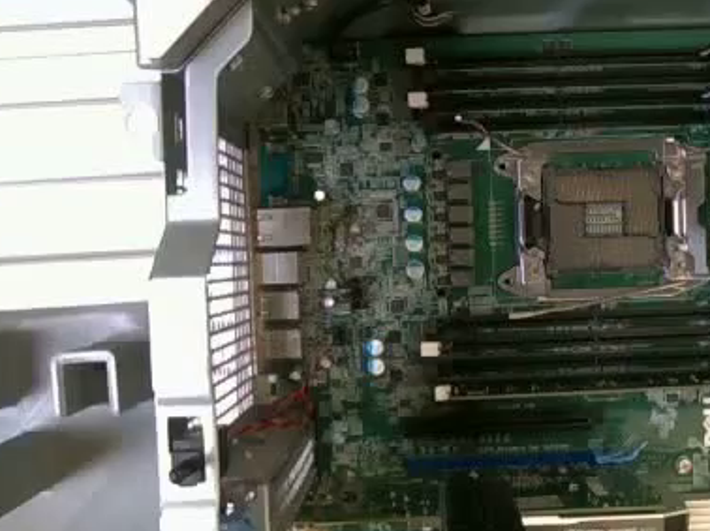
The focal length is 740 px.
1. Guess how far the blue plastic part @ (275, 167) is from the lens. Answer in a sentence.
From the viewpoint of this photo, the blue plastic part @ (275, 167) is 355 millimetres away.
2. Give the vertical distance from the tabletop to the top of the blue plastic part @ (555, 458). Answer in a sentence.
Measured up from the tabletop, the highest point of the blue plastic part @ (555, 458) is at 27 millimetres.
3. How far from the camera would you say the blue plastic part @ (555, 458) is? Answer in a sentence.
The blue plastic part @ (555, 458) is at a depth of 357 millimetres.
